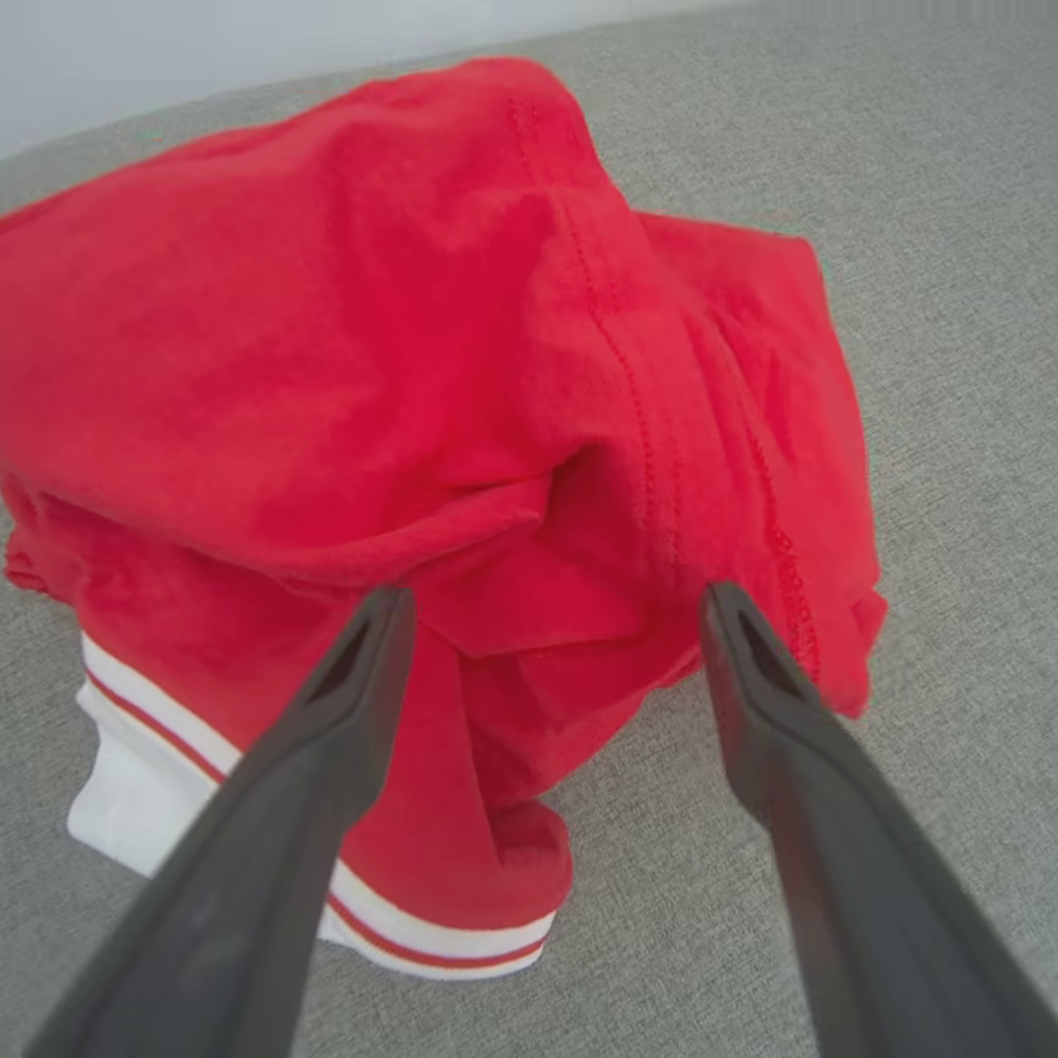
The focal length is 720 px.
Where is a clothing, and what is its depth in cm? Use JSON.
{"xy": [378, 338], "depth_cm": 12.3}
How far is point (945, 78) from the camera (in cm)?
34.2
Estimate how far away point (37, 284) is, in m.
0.12
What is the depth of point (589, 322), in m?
0.12
